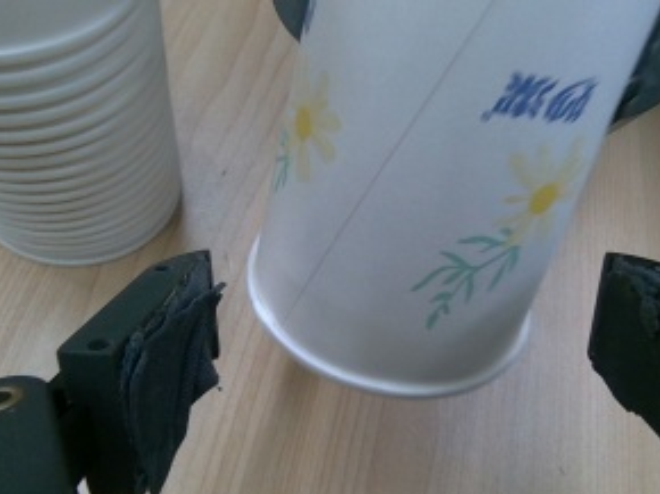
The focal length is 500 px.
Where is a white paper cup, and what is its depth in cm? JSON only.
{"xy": [454, 101], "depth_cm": 7.2}
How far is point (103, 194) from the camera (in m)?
0.149
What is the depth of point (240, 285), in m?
0.188
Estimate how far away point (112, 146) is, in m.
0.135
